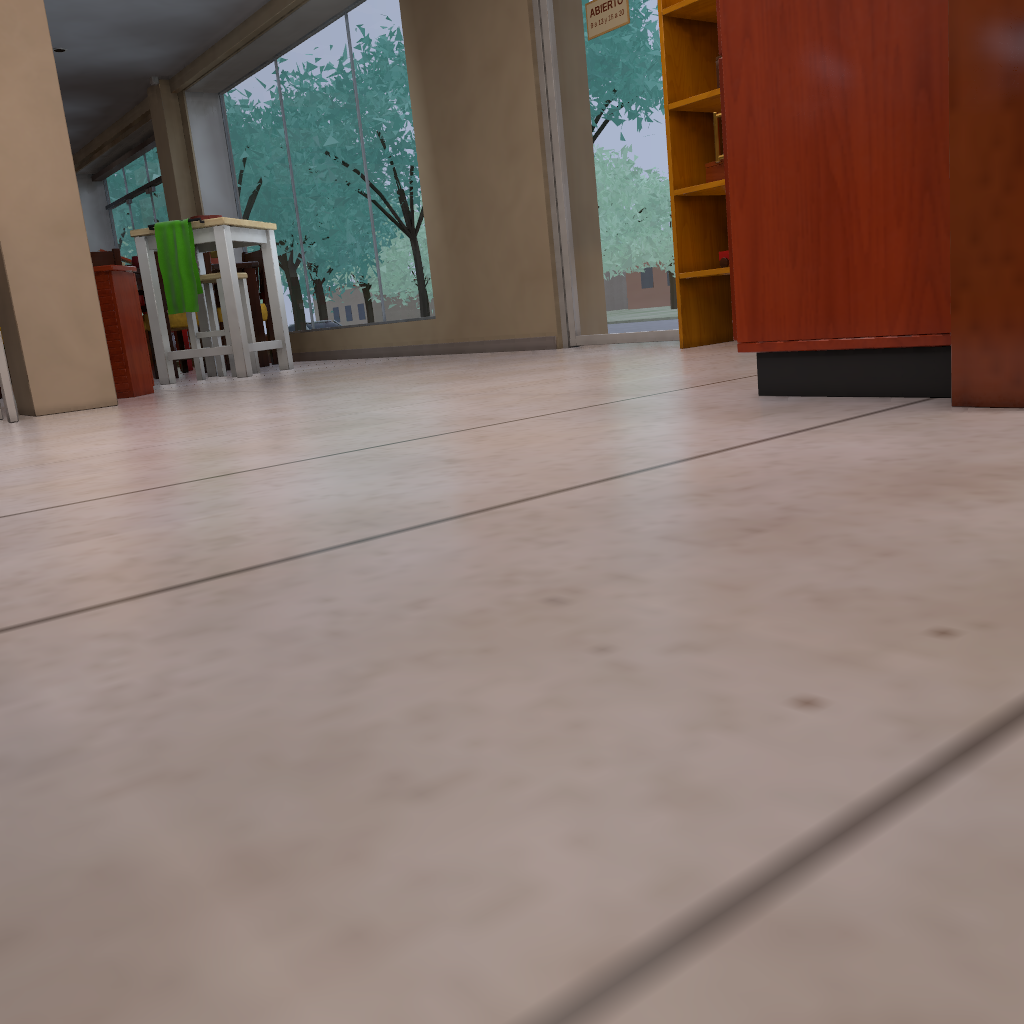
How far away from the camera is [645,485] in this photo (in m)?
1.170

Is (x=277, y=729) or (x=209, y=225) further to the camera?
(x=209, y=225)

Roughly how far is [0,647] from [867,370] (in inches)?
59.22

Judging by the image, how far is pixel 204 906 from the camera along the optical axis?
0.392m

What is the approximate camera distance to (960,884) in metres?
0.356

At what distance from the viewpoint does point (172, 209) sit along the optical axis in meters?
8.699

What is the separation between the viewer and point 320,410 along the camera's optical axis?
108.54 inches

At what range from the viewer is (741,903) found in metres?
0.358

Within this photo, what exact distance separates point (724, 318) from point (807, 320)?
2282 mm

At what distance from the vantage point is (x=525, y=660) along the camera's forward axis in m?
0.629

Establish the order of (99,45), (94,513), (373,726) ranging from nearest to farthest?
(373,726) → (94,513) → (99,45)

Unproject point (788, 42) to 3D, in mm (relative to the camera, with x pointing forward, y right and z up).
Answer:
(1754, 503, 855)

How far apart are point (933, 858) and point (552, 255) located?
4836mm

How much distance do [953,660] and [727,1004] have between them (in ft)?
1.050

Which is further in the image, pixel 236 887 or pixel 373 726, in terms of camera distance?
pixel 373 726

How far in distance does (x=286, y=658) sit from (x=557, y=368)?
9.597 feet

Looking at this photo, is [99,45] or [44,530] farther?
[99,45]

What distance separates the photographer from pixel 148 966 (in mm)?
358

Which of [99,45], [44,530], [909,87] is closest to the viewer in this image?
[44,530]

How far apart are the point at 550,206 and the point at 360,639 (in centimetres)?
456.2

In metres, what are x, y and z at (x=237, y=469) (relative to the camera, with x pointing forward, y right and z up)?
(1.693, -0.482, 0.075)

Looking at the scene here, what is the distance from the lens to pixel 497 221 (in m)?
5.262

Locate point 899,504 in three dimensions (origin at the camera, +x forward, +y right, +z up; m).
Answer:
(0.943, 0.379, 0.007)
